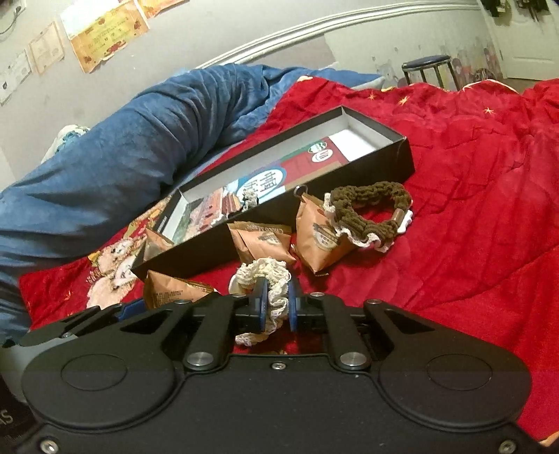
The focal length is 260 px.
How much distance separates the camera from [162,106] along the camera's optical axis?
61.2cm

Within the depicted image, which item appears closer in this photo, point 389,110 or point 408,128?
point 408,128

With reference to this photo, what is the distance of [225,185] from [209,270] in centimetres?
20.1

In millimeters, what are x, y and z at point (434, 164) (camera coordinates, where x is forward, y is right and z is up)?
(216, 151, 54)

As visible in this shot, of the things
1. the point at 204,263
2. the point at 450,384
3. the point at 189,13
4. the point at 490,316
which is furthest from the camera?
the point at 189,13

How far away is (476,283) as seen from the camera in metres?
0.110

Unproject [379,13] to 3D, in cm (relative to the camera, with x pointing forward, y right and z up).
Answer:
(115.7, 64.0, 129.8)

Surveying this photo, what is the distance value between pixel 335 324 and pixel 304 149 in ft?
1.128

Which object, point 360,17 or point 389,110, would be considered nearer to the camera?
point 389,110

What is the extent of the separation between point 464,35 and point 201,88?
2.307 meters

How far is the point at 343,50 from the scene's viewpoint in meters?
1.199

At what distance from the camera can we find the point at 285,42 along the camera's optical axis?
3.613 ft

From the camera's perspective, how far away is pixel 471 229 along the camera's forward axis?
0.140 m

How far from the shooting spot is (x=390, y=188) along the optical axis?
200 millimetres

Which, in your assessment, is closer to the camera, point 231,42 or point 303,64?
point 231,42

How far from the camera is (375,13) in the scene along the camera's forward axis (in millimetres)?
1154

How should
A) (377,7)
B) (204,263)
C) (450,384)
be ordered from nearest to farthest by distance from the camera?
(450,384)
(204,263)
(377,7)

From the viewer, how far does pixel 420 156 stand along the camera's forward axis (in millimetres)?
237

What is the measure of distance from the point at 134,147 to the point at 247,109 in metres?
0.399

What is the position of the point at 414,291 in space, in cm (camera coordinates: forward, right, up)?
(13.4, 8.0, -4.2)

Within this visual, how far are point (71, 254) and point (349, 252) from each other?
646 millimetres

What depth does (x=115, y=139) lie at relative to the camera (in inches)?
21.05

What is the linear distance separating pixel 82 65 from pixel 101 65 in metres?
0.119
